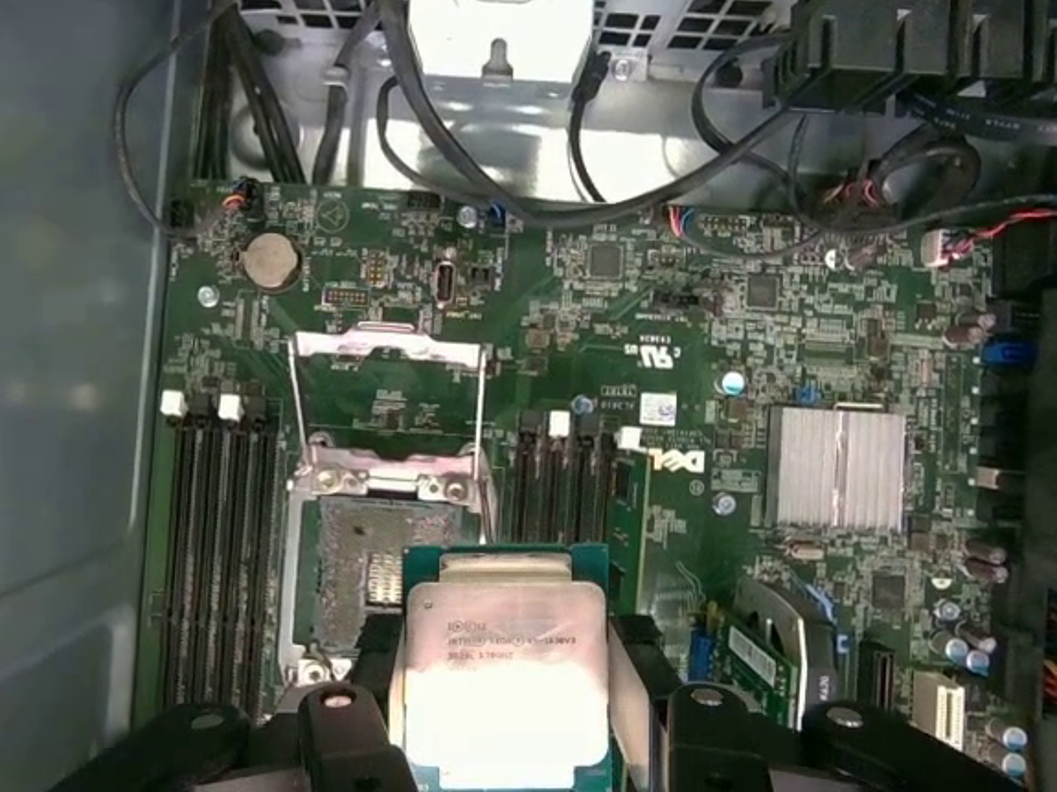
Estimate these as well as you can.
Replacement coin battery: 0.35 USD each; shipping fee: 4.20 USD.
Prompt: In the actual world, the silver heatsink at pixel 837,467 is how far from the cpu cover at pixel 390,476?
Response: 15.7 centimetres.

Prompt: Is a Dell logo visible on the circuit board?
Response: Yes, a Dell logo is printed on the circuit board, appearing upside down.

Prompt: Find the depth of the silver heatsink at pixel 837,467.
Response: 25.4 centimetres.

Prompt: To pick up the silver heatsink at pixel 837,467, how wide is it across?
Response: 4.6 centimetres.

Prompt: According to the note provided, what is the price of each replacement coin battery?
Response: 0.35 USD each

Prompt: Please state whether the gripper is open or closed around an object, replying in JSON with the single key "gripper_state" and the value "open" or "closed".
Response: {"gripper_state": "closed"}

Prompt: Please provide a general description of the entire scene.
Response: The photograph looks into a metal computer case containing a large green circuit board with memory slots, a finned silver heatsink and a round coin battery. Black cables run along the top of the board, and the metal frame of the processor socket is raised. In the foreground, black gripper fingers hold a processor with a shiny metal lid near the socket.

